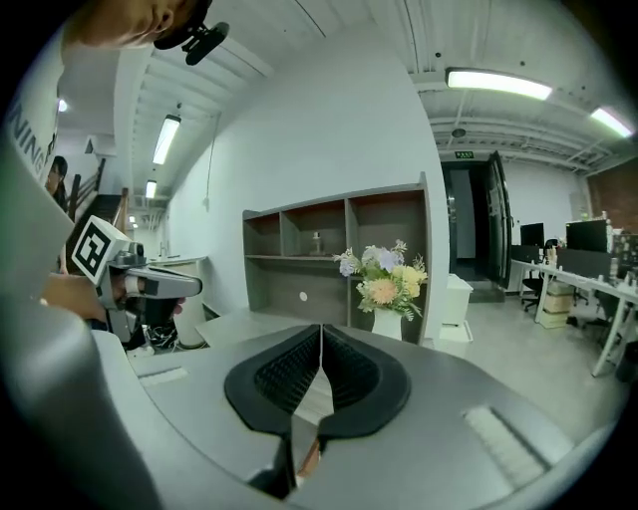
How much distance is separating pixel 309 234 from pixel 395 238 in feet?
1.238

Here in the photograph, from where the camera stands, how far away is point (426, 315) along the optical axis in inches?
14.89

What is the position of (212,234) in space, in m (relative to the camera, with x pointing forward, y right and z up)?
(1.249, -1.040, 0.169)

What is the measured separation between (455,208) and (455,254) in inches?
34.42

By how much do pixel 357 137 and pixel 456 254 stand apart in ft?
9.966

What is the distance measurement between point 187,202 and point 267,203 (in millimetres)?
1873

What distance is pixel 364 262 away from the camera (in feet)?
1.198

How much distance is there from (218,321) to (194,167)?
2.178 metres

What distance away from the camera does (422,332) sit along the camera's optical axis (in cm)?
38.3

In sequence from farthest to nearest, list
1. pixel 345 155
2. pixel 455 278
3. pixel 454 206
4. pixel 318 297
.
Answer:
1. pixel 454 206
2. pixel 455 278
3. pixel 318 297
4. pixel 345 155

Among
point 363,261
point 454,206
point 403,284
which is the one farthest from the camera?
point 454,206

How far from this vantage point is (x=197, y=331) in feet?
1.754

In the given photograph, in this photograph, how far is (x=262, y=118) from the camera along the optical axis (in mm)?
841

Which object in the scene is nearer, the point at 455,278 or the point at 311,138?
the point at 311,138

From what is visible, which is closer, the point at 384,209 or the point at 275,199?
the point at 384,209

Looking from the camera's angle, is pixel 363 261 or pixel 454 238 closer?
pixel 363 261

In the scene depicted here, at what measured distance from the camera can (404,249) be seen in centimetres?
37.0

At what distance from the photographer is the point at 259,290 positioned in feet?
2.783

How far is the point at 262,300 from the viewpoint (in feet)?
2.820

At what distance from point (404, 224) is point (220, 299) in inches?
62.55

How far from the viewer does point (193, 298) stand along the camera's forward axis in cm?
100.4

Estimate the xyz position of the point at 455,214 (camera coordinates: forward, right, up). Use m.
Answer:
(2.234, 2.525, 0.711)

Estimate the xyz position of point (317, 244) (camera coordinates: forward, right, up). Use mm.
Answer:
(600, -16, 31)
